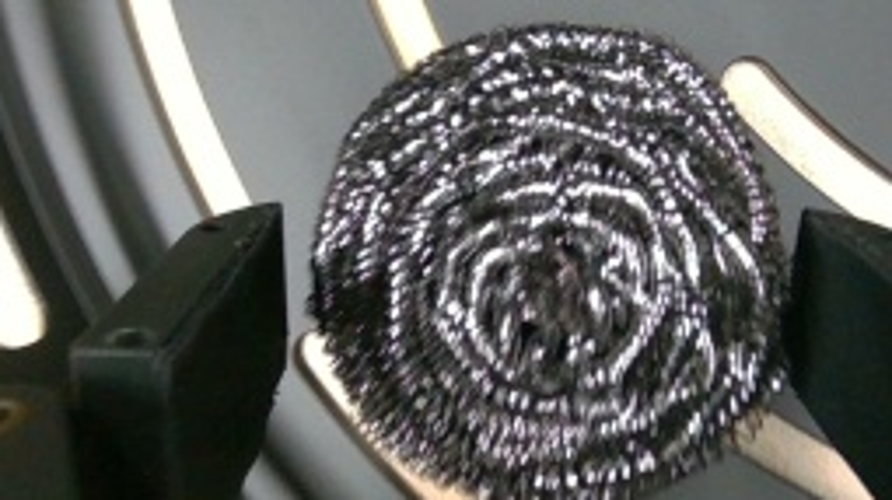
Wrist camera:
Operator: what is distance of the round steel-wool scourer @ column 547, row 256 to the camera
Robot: Estimated at 0.072 m.
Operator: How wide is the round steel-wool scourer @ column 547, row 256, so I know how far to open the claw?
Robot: About 0.048 m, judging by the image.
